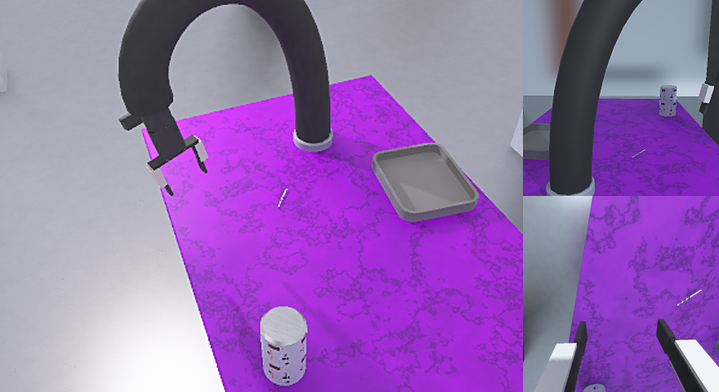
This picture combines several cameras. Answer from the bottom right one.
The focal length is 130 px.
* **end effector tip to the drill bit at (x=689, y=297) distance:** 21.5 centimetres.
